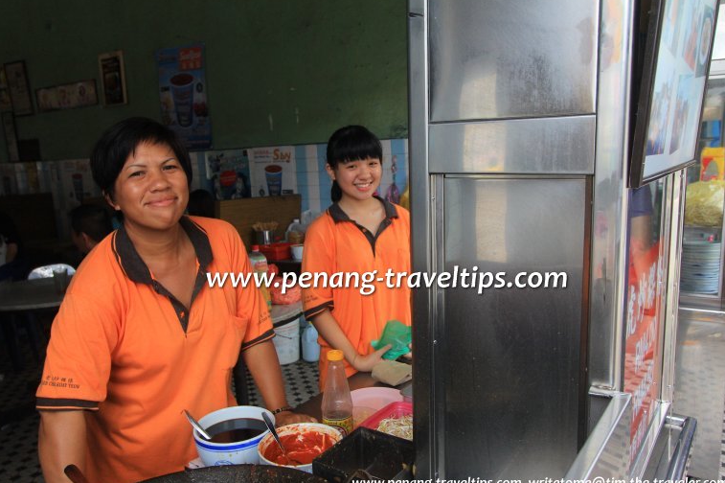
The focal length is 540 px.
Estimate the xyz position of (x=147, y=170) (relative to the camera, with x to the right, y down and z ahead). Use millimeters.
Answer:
(-604, -201, 1527)

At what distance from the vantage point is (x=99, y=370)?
1382 millimetres

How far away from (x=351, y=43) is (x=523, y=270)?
14.8ft

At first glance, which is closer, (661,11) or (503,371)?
(661,11)

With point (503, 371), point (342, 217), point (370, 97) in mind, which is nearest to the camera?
point (503, 371)

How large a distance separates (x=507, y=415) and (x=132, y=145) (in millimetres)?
1193

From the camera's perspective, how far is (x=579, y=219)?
875 mm

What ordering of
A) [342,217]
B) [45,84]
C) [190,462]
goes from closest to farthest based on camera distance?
[190,462] → [342,217] → [45,84]

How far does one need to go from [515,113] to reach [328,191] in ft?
15.0

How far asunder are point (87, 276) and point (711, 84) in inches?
120

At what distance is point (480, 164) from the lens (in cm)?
92

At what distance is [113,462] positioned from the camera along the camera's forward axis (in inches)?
62.2

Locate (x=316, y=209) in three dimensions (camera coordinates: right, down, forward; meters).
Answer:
(-0.47, -0.33, 5.54)

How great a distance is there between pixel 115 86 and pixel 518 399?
23.7 feet

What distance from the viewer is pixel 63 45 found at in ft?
24.2

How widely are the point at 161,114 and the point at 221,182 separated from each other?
4.30 feet

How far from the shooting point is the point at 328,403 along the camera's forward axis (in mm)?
1570

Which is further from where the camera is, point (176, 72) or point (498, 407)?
point (176, 72)

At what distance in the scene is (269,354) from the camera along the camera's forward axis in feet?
6.18

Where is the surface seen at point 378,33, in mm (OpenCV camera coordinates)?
(145, -1858, 4858)

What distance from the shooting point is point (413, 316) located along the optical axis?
1.03 m

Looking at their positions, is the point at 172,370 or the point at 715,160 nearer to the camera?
the point at 172,370

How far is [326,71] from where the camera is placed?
17.1ft
